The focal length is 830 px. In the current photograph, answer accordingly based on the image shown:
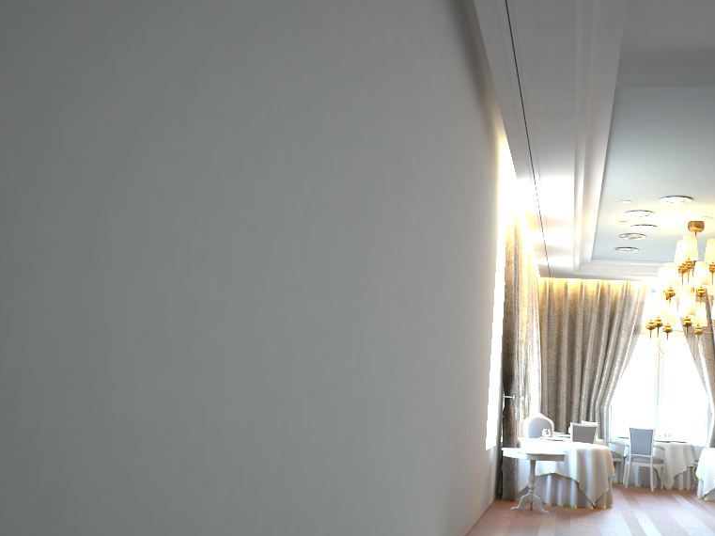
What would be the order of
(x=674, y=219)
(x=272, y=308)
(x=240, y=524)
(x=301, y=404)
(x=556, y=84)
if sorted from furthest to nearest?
(x=674, y=219) → (x=556, y=84) → (x=301, y=404) → (x=272, y=308) → (x=240, y=524)

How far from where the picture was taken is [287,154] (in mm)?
2872

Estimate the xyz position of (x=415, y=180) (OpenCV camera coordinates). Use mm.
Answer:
(355, -534, 5105)

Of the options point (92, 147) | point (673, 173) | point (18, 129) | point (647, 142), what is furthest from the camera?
point (673, 173)

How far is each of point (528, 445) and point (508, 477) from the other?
53 cm

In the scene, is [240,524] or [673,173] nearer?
[240,524]

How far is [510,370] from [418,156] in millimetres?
7245

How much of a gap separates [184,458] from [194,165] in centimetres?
77

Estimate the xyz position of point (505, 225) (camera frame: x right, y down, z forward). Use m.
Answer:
(2.08, -0.60, 11.72)

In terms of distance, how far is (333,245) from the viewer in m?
3.44

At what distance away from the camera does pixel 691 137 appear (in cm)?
897

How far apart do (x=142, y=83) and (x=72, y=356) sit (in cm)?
65

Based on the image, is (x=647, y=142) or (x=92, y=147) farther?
(x=647, y=142)

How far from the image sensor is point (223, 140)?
7.72 feet

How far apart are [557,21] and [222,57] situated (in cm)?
419

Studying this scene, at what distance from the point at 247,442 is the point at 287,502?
1.63 ft

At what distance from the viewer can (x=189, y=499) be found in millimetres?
2209

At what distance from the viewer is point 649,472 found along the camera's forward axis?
15276 mm

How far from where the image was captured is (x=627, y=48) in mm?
7467

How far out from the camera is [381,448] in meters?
4.47

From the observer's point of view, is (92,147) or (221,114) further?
(221,114)

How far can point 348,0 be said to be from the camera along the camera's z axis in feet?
11.6

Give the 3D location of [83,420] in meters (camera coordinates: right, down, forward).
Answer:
(-0.57, 0.32, 1.72)
